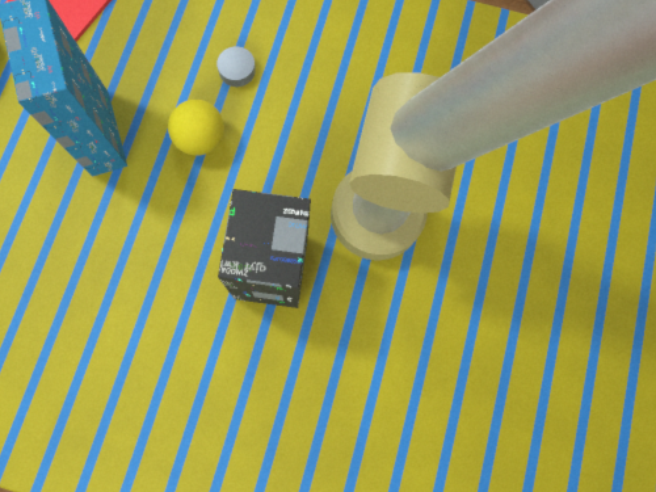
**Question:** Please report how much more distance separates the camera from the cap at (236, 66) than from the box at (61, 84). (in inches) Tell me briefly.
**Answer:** Roughly 7.2 in.

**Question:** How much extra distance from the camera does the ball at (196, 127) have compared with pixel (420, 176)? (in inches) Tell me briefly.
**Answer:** About 7.2 in further away.

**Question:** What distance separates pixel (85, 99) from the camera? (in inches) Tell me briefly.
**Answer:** 20.0 in.

